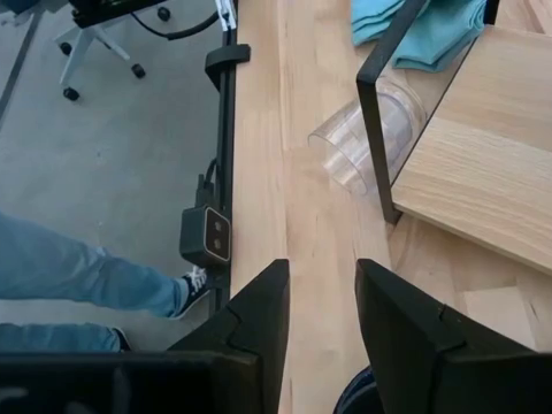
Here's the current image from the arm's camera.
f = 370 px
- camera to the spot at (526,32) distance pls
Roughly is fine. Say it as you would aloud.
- three hundred fifteen millimetres
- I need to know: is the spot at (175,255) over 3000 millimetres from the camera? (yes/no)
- no
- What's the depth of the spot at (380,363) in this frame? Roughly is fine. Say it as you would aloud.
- eighty-seven millimetres
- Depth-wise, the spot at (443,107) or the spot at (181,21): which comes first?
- the spot at (443,107)
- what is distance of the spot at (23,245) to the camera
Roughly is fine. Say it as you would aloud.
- seven hundred seventy-five millimetres
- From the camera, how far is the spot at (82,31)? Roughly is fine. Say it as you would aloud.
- two thousand seventy-nine millimetres
